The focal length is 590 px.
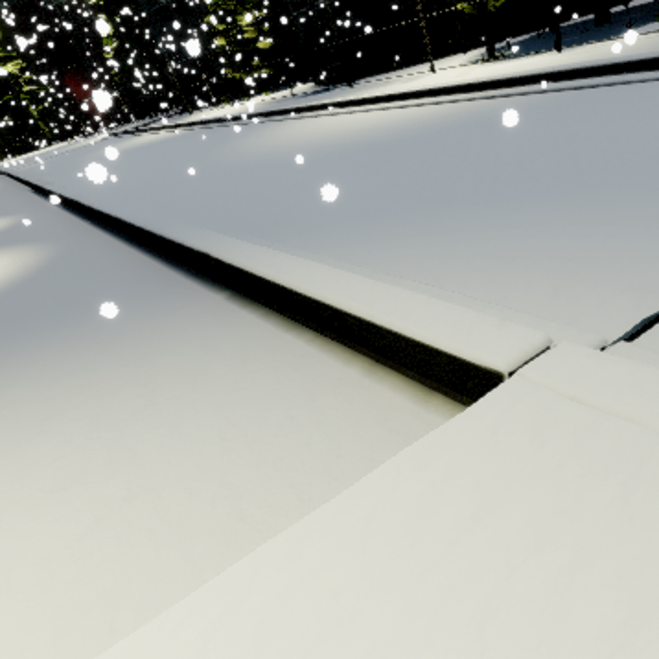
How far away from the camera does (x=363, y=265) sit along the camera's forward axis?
18.1ft

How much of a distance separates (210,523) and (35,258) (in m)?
10.8

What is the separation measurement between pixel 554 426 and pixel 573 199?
146 inches

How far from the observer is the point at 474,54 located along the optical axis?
69.7 ft

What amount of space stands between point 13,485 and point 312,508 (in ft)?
7.85

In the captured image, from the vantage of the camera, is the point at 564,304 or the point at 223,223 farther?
the point at 223,223

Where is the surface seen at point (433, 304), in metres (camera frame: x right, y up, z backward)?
(0.64, 0.14, -3.51)

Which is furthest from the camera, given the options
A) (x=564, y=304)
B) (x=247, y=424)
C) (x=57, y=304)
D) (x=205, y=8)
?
(x=205, y=8)

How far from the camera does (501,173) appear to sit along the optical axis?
270 inches

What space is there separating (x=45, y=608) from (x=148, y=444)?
1346 millimetres

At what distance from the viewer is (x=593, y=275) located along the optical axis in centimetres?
384

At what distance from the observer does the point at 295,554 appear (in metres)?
2.08

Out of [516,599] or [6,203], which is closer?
[516,599]

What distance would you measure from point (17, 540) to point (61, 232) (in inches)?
479

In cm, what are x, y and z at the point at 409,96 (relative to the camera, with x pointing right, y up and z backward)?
(208, 559, -1513)

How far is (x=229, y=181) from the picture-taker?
1264cm

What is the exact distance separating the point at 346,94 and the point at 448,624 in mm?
22839

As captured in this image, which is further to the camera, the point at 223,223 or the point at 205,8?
the point at 205,8

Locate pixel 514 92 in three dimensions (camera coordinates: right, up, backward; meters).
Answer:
(3.61, 4.46, -11.51)

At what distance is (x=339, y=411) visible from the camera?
12.4ft

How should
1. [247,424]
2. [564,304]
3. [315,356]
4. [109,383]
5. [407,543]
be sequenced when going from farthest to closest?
[109,383] > [315,356] > [247,424] > [564,304] > [407,543]

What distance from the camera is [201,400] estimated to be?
15.1 feet

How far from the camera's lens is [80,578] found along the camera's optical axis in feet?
10.4
